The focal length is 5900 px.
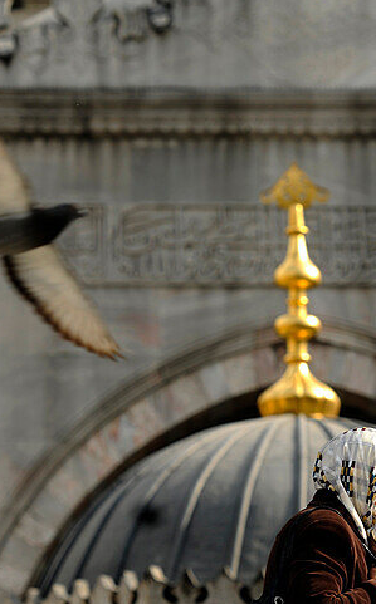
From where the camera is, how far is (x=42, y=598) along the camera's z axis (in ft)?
99.1

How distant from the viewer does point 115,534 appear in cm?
3120

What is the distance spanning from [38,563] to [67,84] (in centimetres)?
339

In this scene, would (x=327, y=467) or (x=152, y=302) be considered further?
(x=152, y=302)

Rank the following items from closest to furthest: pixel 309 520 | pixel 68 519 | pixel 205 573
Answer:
pixel 309 520 → pixel 205 573 → pixel 68 519

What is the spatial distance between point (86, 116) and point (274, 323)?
2.10m

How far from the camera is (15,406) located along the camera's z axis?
38517 mm

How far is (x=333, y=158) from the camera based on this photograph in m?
39.1

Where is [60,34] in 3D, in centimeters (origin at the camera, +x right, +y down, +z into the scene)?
(-86, -180, 3981)

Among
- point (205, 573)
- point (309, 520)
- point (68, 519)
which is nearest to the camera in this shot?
point (309, 520)

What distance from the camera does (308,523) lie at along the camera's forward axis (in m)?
15.7

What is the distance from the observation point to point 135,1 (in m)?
40.7

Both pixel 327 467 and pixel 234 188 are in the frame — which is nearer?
pixel 327 467

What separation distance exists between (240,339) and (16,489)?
6.14ft

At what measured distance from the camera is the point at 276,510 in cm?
2973

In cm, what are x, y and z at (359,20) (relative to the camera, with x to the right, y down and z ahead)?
(115, -189, 3954)

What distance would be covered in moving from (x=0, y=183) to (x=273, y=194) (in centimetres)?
1629

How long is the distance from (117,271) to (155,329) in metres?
0.46

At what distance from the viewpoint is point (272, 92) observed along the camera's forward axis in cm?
3916

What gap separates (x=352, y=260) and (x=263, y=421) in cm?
754

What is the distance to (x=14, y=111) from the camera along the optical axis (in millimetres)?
39300

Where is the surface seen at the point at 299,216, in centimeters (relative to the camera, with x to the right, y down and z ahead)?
(62, -47, 3276)
